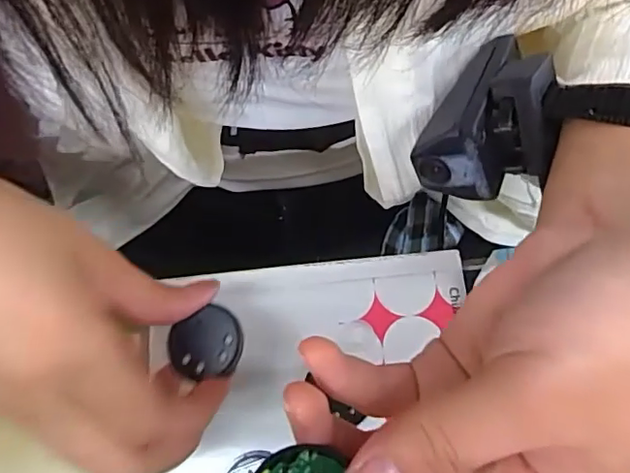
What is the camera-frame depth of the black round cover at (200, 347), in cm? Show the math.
Opposite edges: (205, 305), (205, 381)
True size across the view ≈ 2.9 cm
Size in pixels = 381 - 305 = 76 px
Focal length ≈ 550 px
Distance = focal length × true size / size in pixels = 550 × 2.9 / 76 = 21.0 cm
